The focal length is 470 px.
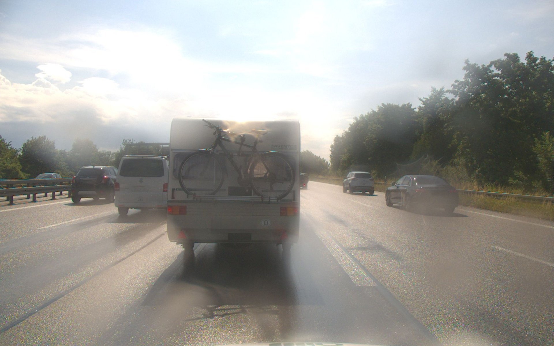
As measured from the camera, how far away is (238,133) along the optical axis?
7063 mm

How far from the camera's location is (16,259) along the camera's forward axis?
312 inches

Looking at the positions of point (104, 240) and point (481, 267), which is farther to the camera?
point (104, 240)

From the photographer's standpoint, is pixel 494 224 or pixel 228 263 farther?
pixel 494 224

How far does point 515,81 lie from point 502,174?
239 inches

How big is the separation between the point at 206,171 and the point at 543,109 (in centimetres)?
3066

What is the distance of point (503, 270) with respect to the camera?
752 cm

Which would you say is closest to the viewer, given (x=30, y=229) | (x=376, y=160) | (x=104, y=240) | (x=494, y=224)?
(x=104, y=240)

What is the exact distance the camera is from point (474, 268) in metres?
7.53

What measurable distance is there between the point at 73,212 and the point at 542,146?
2175 cm

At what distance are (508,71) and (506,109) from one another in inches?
148

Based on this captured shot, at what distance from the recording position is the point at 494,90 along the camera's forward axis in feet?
97.0

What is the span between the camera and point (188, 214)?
727cm

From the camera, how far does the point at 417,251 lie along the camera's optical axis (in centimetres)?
930

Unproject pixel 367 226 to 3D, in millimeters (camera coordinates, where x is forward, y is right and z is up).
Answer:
(13652, 2514, -1580)

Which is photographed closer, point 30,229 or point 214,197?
point 214,197

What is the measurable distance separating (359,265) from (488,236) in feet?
18.0

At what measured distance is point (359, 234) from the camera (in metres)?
11.8

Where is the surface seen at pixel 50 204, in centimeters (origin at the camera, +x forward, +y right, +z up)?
(2062, -1022, -146)

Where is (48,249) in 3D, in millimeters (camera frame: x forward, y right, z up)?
(9020, -4512, -1463)

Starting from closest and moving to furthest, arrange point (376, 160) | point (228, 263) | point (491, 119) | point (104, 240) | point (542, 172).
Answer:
point (228, 263) < point (104, 240) < point (542, 172) < point (491, 119) < point (376, 160)

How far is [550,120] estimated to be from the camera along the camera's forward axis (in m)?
27.4

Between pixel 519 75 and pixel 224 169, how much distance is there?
91.3 ft
